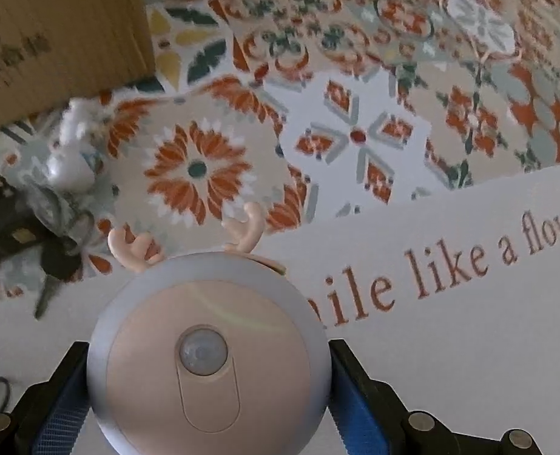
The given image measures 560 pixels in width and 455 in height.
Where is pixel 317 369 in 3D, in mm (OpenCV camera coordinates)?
(11, 37, 94)

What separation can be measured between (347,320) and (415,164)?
97 mm

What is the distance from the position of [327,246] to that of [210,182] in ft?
0.216

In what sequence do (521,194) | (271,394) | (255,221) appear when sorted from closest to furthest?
(271,394), (255,221), (521,194)

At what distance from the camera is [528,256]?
0.195m

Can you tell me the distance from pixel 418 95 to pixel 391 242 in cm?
10.5

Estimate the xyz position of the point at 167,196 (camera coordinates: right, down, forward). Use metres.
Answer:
(-0.056, -0.016, 0.181)

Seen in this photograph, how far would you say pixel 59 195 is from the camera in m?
0.159

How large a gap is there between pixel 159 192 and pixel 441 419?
0.186m

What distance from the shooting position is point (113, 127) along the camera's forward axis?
19.1 cm

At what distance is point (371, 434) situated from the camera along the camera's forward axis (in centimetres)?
7.6

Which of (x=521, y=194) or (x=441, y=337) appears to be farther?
(x=521, y=194)

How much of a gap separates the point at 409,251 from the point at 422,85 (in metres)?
0.117

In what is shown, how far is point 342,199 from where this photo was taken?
0.625ft

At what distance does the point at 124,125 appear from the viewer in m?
0.192

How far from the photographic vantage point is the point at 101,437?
0.139 metres

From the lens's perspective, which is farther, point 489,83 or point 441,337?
point 489,83

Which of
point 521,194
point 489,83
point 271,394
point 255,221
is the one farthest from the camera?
point 489,83

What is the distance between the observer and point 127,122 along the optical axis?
0.193m

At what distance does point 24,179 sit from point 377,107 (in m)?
0.212

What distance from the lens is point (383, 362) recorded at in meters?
0.167

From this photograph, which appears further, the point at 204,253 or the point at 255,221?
the point at 255,221

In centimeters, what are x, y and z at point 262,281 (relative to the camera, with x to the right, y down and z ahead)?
(-0.4, 1.4, 9.7)
